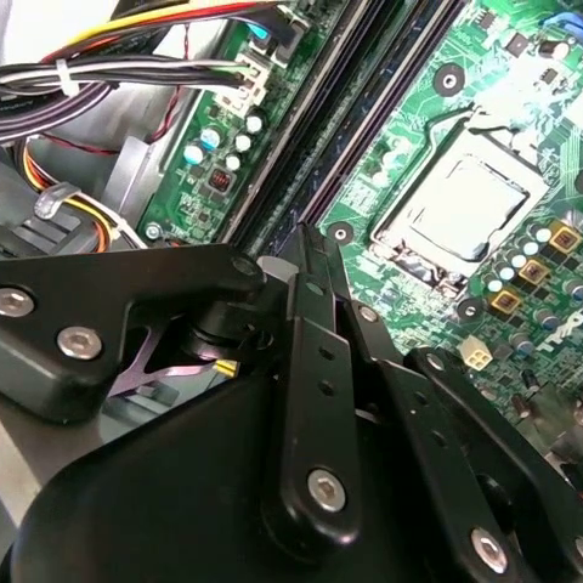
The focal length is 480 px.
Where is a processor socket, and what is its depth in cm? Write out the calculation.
Pixel: (474, 191)
Edge pixels: (405, 270), (509, 150)
Span in the image = √((509 - 405)² + (270 - 150)²) = 159 px
Real span ≈ 6.6 cm
Depth = focal length · real span / span in the image = 480 · 6.6 / 159 = 19.9 cm
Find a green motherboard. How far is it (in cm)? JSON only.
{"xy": [496, 221], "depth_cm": 20.6}
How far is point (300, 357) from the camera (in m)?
0.087
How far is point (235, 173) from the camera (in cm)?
20.1
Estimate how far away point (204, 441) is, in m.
0.070
